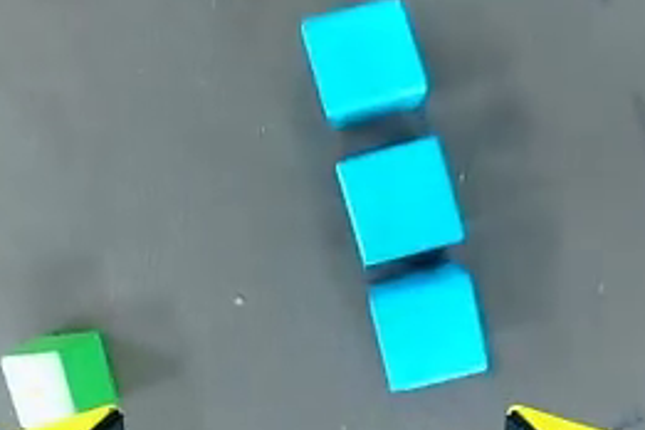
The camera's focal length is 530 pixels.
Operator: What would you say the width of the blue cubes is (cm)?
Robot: 3.0 cm
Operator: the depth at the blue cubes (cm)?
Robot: 14.5 cm
